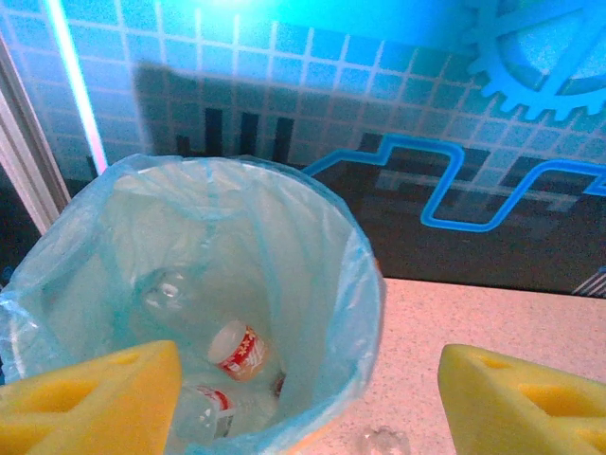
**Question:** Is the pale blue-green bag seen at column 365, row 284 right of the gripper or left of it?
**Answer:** Should be right.

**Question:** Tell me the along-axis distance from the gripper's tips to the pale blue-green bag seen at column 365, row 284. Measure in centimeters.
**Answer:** 17.4 centimeters from the fingertips.

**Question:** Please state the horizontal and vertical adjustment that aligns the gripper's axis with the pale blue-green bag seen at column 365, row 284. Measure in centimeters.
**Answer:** The gripper should go 4.5 centimeters right and 10.2 centimeters down.

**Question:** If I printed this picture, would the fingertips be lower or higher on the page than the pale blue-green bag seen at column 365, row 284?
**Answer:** The fingertips are lower in the picture.

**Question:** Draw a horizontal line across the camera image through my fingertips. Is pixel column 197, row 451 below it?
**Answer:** Yes.

